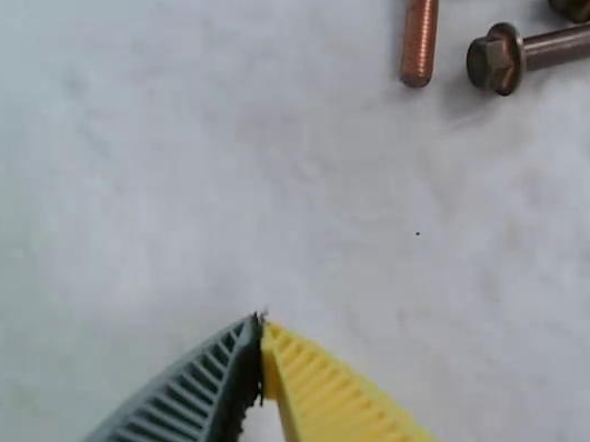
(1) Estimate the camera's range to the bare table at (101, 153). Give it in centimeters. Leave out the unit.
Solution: 16.3
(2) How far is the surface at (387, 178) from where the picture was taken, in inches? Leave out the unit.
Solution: 6.1
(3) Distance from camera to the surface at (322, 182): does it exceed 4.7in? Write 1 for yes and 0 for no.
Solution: 1
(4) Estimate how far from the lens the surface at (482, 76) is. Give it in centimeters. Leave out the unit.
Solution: 15.7
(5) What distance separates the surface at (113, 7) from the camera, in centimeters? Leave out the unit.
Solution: 17.8
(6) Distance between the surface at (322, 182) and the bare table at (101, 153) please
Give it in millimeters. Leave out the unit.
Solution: 73
